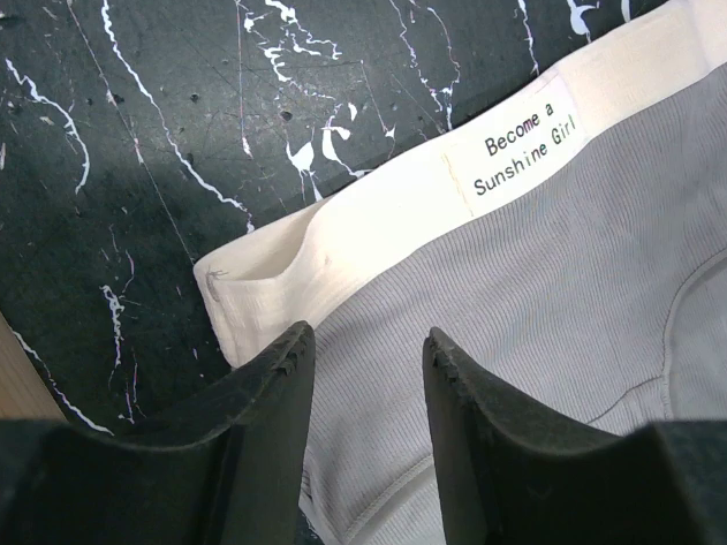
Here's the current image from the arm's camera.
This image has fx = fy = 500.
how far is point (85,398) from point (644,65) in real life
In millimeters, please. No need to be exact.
254mm.

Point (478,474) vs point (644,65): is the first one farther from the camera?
No.

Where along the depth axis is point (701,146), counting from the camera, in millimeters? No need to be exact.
229mm.

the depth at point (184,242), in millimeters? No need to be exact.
168mm.

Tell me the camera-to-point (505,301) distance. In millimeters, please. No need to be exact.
210mm.

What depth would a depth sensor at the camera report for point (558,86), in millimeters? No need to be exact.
198mm.

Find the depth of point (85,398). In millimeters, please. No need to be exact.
166mm.

